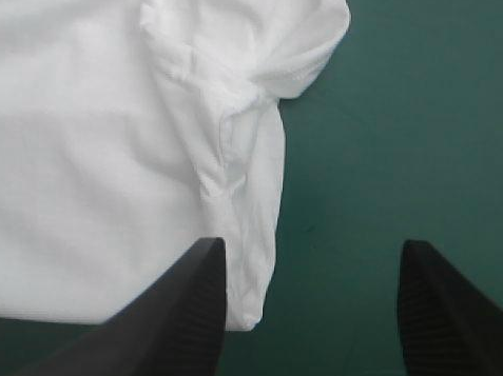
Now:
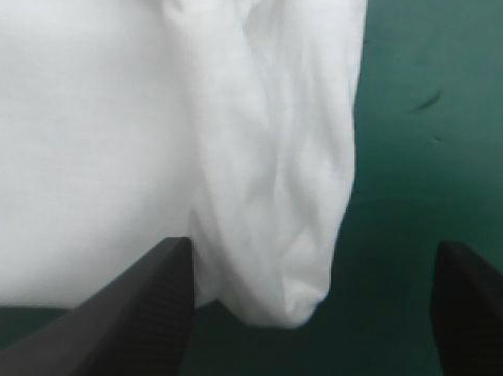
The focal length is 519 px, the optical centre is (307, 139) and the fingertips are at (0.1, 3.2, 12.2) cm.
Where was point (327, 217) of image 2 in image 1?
[263, 280]
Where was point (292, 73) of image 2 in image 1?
[248, 216]
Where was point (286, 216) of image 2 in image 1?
[244, 281]
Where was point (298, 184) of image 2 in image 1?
[249, 267]
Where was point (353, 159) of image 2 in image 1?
[275, 255]
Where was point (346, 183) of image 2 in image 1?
[271, 266]
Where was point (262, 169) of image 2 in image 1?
[237, 257]
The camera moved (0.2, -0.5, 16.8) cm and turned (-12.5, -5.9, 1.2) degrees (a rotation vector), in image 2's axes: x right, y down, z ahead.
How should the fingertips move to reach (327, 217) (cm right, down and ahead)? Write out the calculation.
In image 1: (263, 280)
Lens distortion: small
With the camera's turn undone = (263, 280) rotated by (12.5, 5.9, -1.2) degrees = (319, 163)
Shift in y = 163 − 217 = -54 px
Pixels from centre = 163 − 139 = 24 px
Depth = (focal length × move down − pixels from centre × move ahead) / shift = (519 × (-0.5) − 24 × 16.8) / (-54) = (-259.5 − 403.2) / (-54) = -662.7 / (-54) = 12.3 cm
Right of the camera = (x − centre x) × depth / focal length = (327 − 307) × 12.3 / 519 = 0.5 cm
Down from the camera = (y − centre y) × depth / focal length = (217 − 139) × 12.3 / 519 = 1.8 cm
From the fingertips = (right, down, depth) − fingertips = (0.5, 1.8, 12.3) − (0.1, 3.2, 12.2) = (0.4, -1.4, 0.1) cm
Between the fingers? maybe
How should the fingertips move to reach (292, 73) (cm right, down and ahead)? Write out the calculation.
In image 1: (248, 216)
Lens distortion: small
With the camera's turn undone = (248, 216) rotated by (12.5, 5.9, -1.2) degrees = (303, 103)
Shift in y = 103 − 73 = 30 px
Pixels from centre = 103 − 139 = -36 px
Depth = (focal length × move down − pixels from centre × move ahead) / shift = (519 × (-0.5) − (-36) × 16.8) / 30 = (-259.5 − (-604.8)) / 30 = 345.3 / 30 = 11.5 cm
Right of the camera = (x − centre x) × depth / focal length = (292 − 307) × 11.5 / 519 = -0.3 cm
Down from the camera = (y − centre y) × depth / focal length = (73 − 139) × 11.5 / 519 = -1.5 cm
From the fingertips = (right, down, depth) − fingertips = (-0.3, -1.5, 11.5) − (0.1, 3.2, 12.2) = (-0.4, -4.7, -0.7) cm
Between the fingers? no
